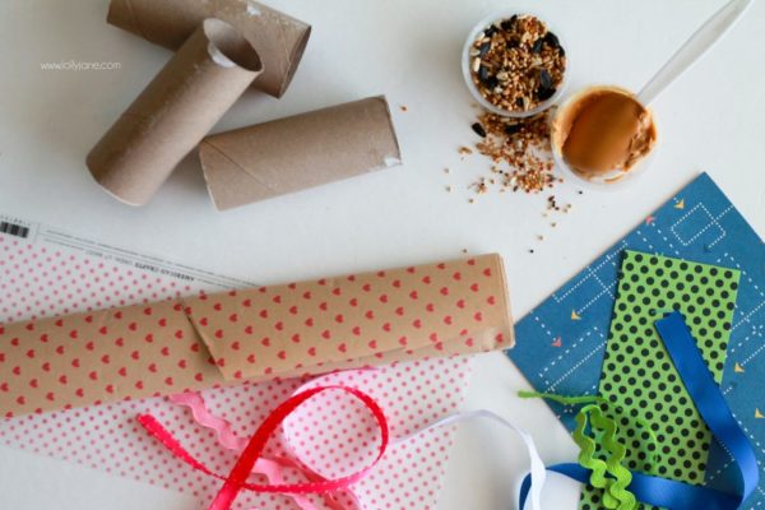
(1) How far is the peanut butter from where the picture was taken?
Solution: 25.9 in
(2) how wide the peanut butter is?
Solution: 2.1 in
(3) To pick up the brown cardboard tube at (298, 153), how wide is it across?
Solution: 1.4 in
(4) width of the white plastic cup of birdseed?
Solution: 2.3 in
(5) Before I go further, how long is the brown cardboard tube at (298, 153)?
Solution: 4.0 in
